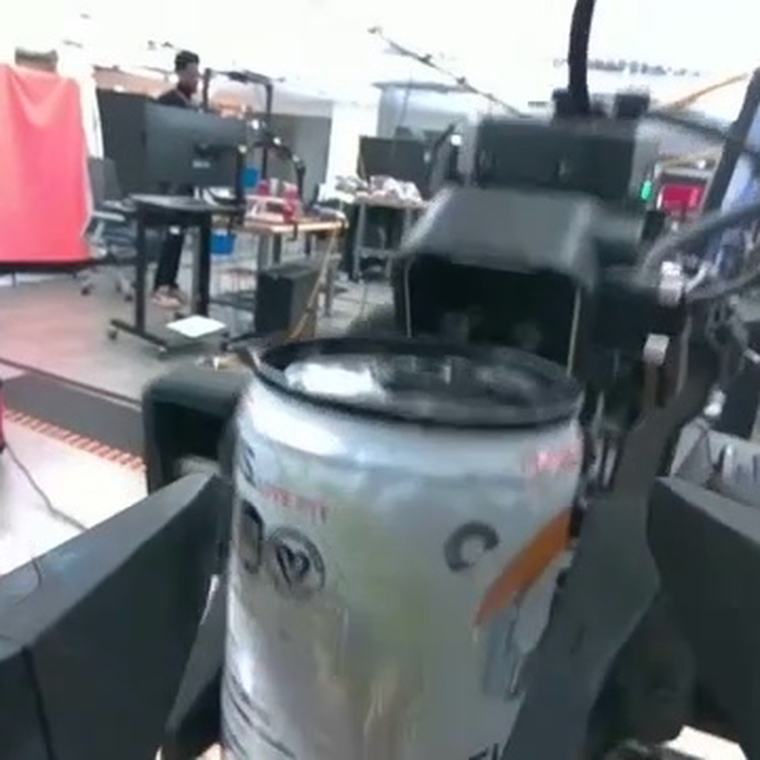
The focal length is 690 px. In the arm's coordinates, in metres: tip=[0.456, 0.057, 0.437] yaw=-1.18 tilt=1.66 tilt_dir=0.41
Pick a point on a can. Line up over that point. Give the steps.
Can: at (412, 442)
Where the gripper would land: (436, 505)
Offset right in the picture ≈ -0.007 m
Offset up in the picture ≈ -0.013 m, after correcting for the viewing angle (in raw pixels, the point is above the landing spot)
Picture right, in the arm's axes = (cos(yaw), sin(yaw)) = (cos(-1.18), sin(-1.18)) = (0.381, -0.925)
Picture up, in the arm's axes = (-sin(yaw), cos(yaw)) = (0.925, 0.381)
Move = offset right * picture right + offset up * picture up = -0.007 * (0.381, -0.925) + (-0.013) * (0.925, 0.381) = (-0.015, 0.002) m
Target = tip + move = (0.456, 0.057) + (-0.015, 0.002) = (0.441, 0.059) m
Distance to move = sqrt((-0.015)^2 + 0.002^2) = 0.015 m
Lined up before the move (within 0.02 m)? 0.015 < 0.02, so yes
